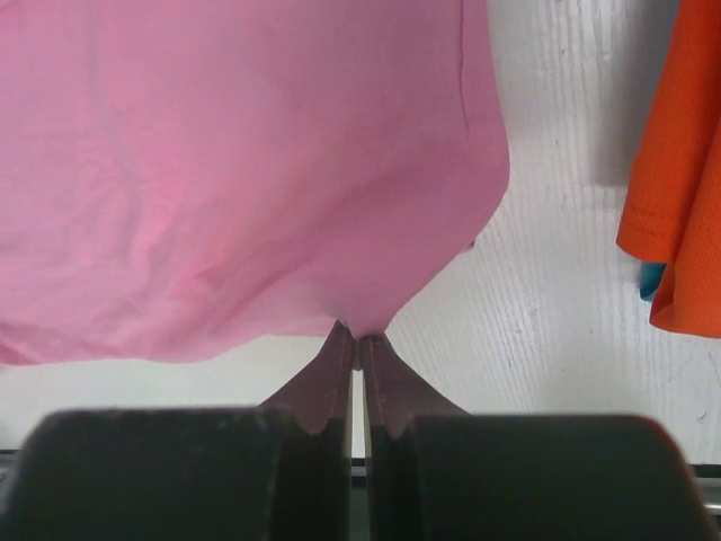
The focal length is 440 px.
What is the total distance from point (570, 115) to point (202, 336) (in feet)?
0.79

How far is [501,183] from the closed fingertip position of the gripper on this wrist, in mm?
92

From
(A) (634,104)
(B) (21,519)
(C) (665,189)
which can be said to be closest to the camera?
(B) (21,519)

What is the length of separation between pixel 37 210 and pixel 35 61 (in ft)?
0.29

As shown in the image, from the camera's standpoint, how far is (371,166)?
19.6 centimetres

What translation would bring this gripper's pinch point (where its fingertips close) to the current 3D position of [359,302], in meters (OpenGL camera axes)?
(0.000, 0.004, -0.080)

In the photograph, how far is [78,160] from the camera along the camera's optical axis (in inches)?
9.11

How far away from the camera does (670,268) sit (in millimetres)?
157

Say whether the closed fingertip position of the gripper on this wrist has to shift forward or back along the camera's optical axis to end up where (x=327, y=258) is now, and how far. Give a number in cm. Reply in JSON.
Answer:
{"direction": "forward", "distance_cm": 7.5}

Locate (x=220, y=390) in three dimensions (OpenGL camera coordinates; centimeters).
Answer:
(-10.6, -8.6, -32.9)

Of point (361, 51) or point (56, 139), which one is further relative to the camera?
point (56, 139)

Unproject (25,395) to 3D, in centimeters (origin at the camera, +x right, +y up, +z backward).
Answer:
(-32.4, -11.4, -41.9)

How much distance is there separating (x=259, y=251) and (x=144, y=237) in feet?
0.23

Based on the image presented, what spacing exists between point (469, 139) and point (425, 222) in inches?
1.61

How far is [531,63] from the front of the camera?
161mm

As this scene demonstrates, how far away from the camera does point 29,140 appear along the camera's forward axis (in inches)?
9.11

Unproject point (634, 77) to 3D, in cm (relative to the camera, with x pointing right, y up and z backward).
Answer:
(9.7, 7.1, -15.5)

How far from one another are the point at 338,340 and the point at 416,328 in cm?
13.3

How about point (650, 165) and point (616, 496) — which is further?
point (650, 165)

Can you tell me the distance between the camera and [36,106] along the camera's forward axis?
0.22m

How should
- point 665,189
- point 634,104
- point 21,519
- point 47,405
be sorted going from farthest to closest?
point 47,405 > point 634,104 > point 665,189 > point 21,519

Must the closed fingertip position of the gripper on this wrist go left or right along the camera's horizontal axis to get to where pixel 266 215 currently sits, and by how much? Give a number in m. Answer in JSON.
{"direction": "left", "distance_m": 0.047}

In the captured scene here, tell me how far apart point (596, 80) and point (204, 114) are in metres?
0.16

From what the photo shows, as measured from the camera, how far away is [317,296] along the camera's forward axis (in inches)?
9.26

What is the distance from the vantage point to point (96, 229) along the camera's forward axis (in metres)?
0.25

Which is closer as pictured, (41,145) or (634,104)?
(634,104)

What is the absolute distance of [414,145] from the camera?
0.19 meters
